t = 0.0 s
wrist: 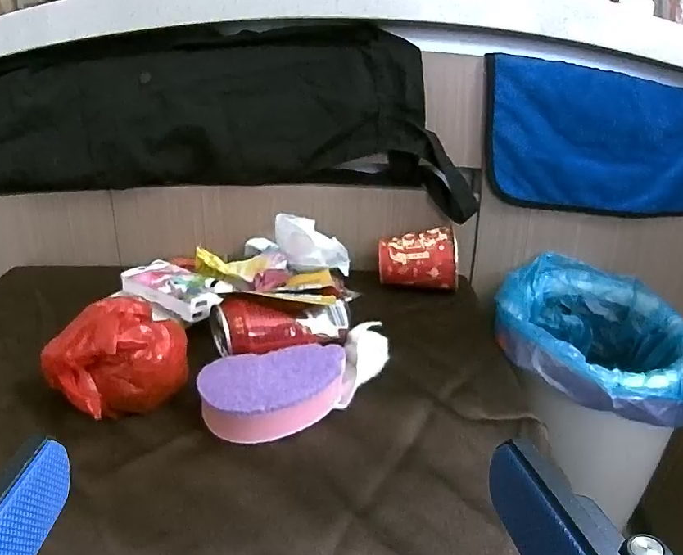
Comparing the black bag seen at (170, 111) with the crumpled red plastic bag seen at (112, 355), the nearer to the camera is the crumpled red plastic bag.
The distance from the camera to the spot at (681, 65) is 46.8 centimeters.
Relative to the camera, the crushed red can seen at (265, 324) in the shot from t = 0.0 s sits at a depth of 37.9 centimeters.
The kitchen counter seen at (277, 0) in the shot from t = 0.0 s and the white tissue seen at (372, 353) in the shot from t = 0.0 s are 36.0 centimeters apart.
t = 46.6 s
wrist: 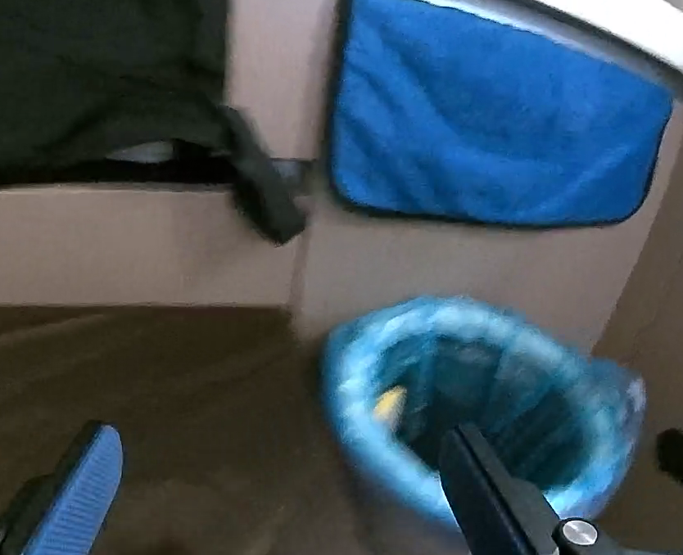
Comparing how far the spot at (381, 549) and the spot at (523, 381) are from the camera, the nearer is the spot at (381, 549).
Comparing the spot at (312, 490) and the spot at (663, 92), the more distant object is the spot at (663, 92).
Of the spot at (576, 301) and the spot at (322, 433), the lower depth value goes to the spot at (322, 433).
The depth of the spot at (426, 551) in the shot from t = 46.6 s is 26.9 centimeters.
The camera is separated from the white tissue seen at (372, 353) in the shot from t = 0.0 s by 38.7 centimeters.
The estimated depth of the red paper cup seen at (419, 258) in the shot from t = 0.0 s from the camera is 53.1 centimeters.
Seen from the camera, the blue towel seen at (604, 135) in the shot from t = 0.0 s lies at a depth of 51.8 centimeters.
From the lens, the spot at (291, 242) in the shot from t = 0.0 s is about 51.1 centimeters away.
